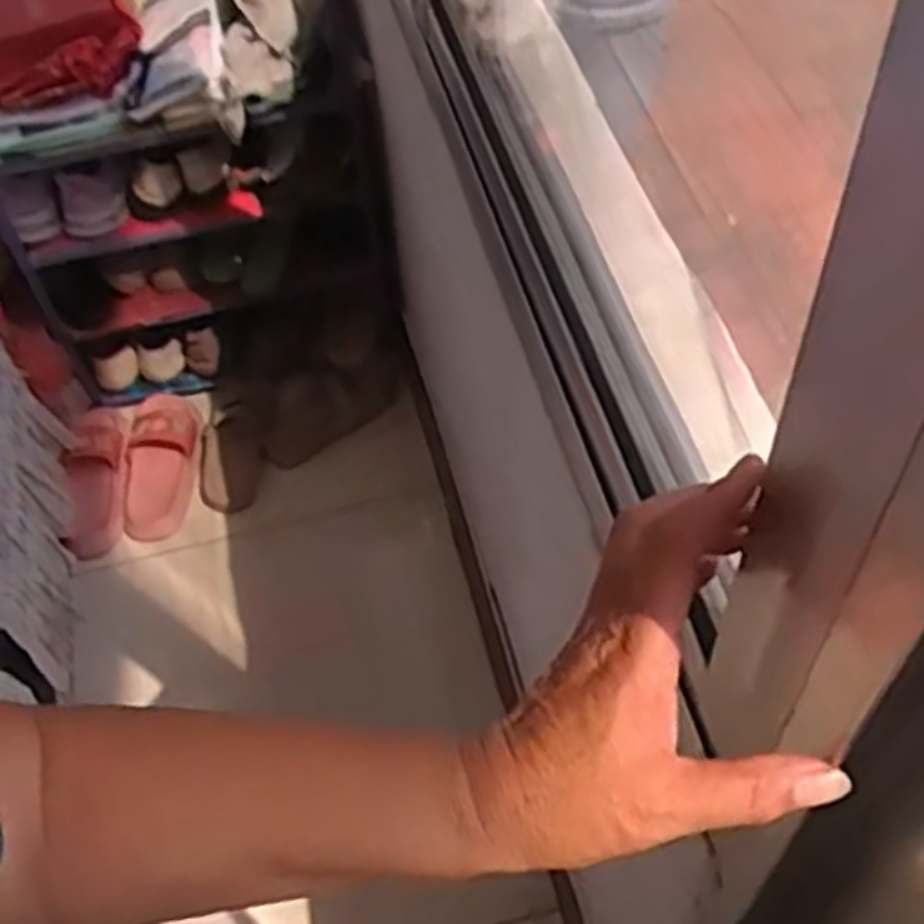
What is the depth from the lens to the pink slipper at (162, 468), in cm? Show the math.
Edges: (168, 394), (152, 542)
True size across the view ≈ 21.3 cm
Apparent size = √((168 − 152)² + (542 − 394)²) = 149 px
Focal length ≈ 1080 px
Depth = focal length × true size / apparent size = 1080 × 21.3 / 149 = 154.4 cm
